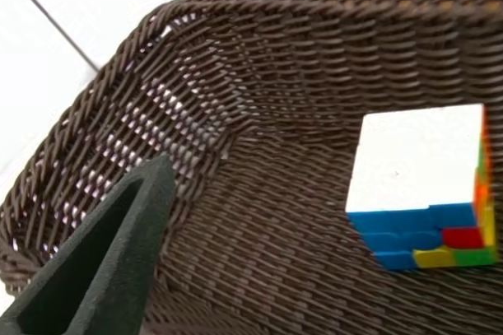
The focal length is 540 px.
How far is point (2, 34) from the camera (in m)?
0.477
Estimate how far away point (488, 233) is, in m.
0.244
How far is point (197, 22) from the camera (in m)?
0.335
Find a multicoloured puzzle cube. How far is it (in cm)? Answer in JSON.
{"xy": [422, 174], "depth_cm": 23.0}
